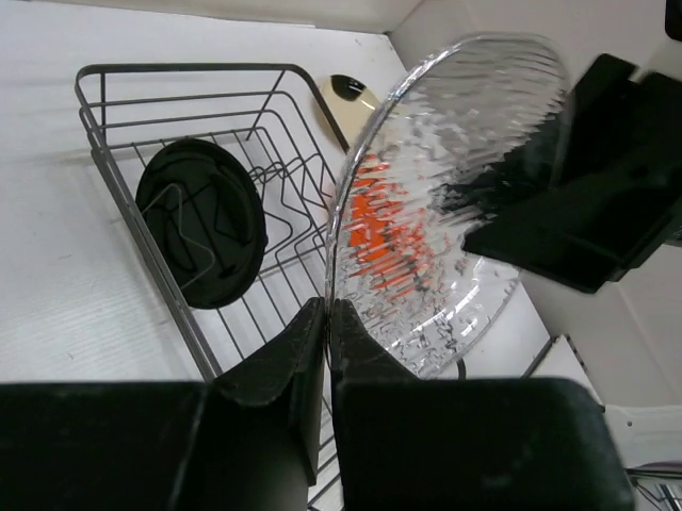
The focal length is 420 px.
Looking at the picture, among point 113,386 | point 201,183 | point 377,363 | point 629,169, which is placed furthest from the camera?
point 201,183

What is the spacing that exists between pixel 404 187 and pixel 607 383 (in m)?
0.892

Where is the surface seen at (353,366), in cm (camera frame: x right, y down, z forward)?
(0.2, 2.1, 8.5)

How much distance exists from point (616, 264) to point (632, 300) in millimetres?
673

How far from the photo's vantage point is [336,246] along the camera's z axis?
0.136 metres

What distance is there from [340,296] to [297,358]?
0.059 meters

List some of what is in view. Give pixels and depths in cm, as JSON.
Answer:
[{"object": "black plate", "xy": [203, 224], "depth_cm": 36.1}]

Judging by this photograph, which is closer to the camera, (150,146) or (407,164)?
(407,164)

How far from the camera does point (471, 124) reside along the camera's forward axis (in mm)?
146

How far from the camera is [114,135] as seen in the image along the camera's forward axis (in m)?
0.431

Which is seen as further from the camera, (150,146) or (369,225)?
(150,146)

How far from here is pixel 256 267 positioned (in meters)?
0.350

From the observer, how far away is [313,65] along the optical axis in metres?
0.670

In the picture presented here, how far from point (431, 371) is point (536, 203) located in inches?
3.67

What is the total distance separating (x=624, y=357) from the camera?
0.790 metres

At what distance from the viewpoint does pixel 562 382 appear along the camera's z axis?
35mm

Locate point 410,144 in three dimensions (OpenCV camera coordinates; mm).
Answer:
(21, -38, 134)

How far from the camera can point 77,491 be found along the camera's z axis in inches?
1.14
